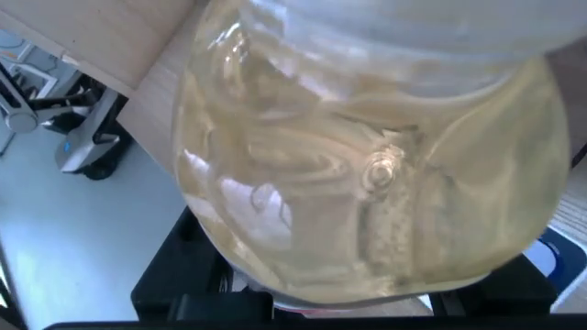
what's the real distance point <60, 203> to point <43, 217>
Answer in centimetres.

13.3 centimetres

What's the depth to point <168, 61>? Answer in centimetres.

53.5 centimetres

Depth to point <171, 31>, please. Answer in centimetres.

55.8 centimetres

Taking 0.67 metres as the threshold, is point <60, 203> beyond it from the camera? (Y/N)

Y

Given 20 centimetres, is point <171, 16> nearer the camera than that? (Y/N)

N

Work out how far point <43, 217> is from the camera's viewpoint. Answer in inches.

62.5 inches

